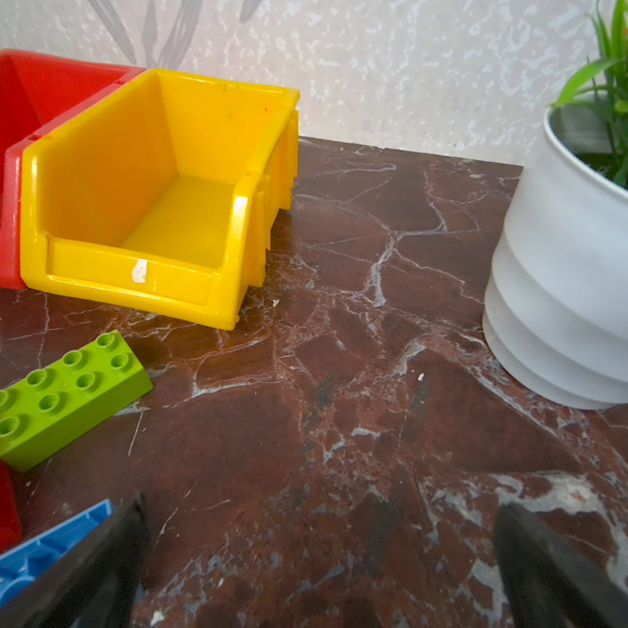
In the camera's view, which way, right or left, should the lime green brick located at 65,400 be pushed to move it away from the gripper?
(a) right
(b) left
b
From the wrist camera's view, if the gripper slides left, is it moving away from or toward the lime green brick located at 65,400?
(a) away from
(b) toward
b
